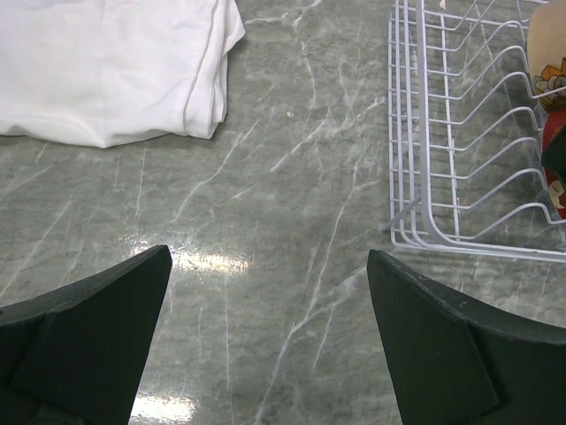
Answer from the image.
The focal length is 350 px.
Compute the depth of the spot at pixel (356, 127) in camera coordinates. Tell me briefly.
It's roughly 36.3 cm from the lens.
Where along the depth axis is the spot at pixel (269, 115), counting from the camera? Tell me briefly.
It's about 35.5 cm away.
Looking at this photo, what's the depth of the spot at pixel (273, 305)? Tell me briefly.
30.7 cm from the camera.
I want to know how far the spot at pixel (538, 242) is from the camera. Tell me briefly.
It's 35.3 cm away.
